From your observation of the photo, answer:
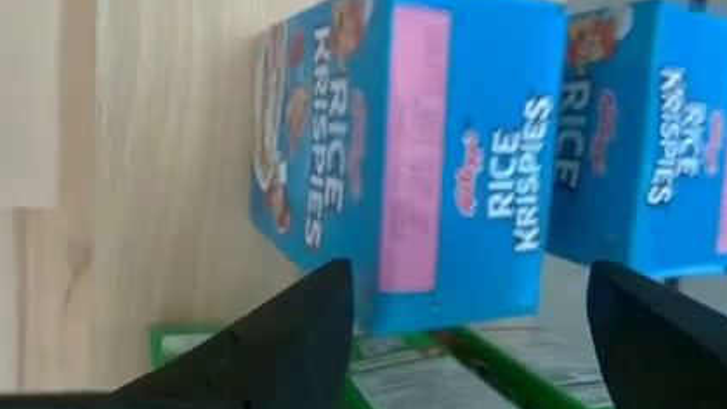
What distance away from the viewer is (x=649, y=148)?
0.133 metres

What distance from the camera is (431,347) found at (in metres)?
0.197

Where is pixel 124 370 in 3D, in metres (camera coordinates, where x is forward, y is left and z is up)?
(0.214, 0.086, -0.060)

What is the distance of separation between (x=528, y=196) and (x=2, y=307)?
32.2cm

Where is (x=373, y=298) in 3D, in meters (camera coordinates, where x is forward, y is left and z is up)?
(0.109, -0.002, -0.018)

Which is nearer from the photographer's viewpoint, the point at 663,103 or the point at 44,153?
the point at 663,103

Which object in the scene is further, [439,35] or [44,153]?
[44,153]

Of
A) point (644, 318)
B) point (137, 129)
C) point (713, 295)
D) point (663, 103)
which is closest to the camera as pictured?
point (644, 318)

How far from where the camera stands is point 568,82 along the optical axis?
15.7 centimetres

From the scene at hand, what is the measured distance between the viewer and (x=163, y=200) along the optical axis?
209 mm

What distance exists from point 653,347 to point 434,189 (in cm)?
4.8

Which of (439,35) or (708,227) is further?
(708,227)

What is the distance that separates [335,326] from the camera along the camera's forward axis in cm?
9.0

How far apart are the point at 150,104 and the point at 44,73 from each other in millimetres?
156

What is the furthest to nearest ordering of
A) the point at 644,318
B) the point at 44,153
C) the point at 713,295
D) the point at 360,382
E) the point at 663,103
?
1. the point at 713,295
2. the point at 44,153
3. the point at 360,382
4. the point at 663,103
5. the point at 644,318

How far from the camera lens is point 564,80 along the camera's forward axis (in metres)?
0.159

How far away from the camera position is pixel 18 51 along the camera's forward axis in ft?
1.026

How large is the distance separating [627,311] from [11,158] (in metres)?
0.332

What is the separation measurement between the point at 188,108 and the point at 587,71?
13.7 cm

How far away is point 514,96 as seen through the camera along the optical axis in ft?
0.372

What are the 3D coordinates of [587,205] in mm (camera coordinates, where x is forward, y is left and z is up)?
(149, -62, 0)

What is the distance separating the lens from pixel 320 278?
96 mm

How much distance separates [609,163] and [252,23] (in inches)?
5.41
